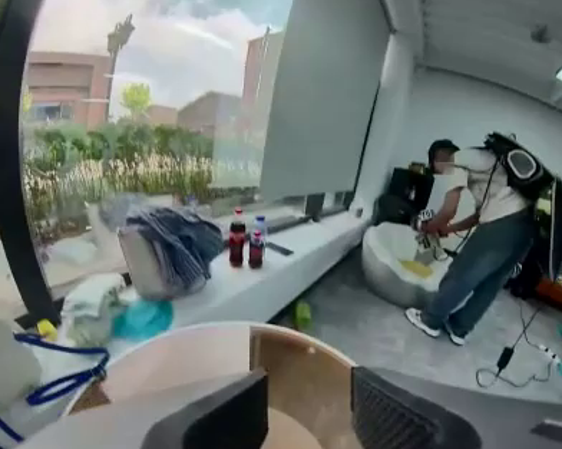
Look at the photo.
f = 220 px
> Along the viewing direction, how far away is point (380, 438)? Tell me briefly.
That's 6 cm.
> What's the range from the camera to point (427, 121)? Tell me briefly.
It's roughly 259 cm from the lens.
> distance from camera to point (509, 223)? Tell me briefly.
About 76 cm.
